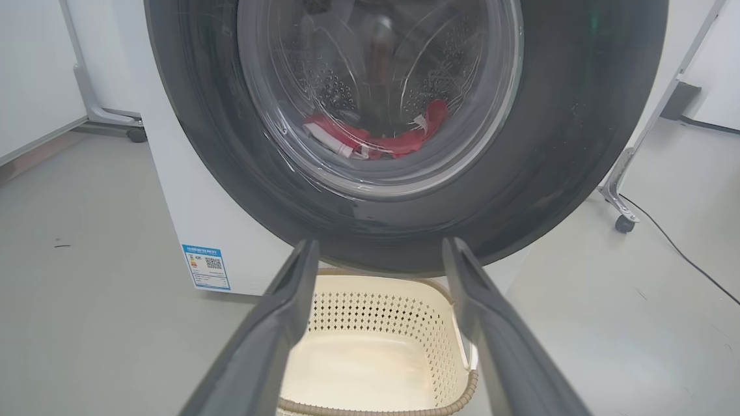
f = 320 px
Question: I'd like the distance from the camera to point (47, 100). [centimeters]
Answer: 63.7 centimeters

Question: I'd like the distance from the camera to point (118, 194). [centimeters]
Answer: 60.8 centimeters

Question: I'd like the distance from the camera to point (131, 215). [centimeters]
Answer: 57.9 centimeters

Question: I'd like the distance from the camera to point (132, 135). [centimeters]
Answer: 73.3 centimeters

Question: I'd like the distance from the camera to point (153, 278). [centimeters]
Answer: 50.3 centimeters

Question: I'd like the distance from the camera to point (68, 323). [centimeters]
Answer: 42.9 centimeters

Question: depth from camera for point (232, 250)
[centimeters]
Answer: 42.7 centimeters

